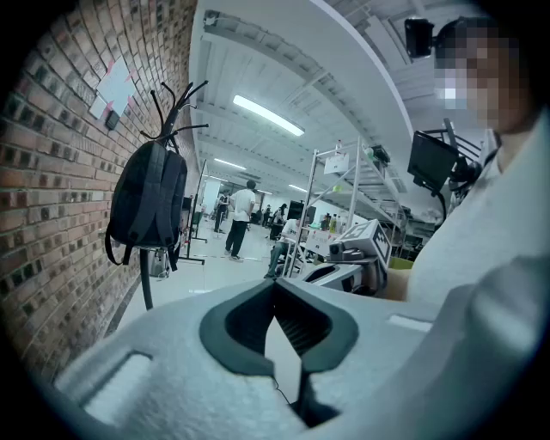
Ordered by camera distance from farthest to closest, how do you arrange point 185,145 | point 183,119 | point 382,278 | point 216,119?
point 216,119 > point 185,145 > point 183,119 > point 382,278

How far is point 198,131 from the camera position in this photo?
3.04 m

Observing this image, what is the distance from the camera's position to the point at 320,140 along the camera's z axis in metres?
2.55

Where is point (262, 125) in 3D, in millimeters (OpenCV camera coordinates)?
(-280, -2052, 2500)

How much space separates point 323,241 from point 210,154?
4675mm

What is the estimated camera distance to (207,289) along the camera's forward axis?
4.642ft

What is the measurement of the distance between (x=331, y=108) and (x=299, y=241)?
2.08m

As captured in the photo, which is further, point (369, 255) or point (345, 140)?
point (345, 140)

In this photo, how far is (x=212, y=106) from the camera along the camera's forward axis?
6.439ft

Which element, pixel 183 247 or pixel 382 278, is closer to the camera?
pixel 382 278

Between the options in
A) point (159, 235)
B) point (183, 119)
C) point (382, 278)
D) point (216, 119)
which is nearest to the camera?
point (382, 278)

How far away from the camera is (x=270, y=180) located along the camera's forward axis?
4616 millimetres

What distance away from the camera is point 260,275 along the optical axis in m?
2.17

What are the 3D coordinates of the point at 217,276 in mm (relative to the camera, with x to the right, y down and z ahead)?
(-870, 877, 1779)

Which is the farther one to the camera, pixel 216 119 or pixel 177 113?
pixel 216 119

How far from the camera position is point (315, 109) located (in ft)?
5.54

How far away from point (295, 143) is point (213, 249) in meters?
3.19

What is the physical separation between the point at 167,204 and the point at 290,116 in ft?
8.20

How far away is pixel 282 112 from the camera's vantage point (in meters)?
1.93

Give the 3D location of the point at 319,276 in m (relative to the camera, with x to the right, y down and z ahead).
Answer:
(0.060, 0.079, 0.164)

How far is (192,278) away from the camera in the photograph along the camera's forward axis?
1507 mm

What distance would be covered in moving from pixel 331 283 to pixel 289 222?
2.29 m

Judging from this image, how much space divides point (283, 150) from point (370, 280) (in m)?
3.84
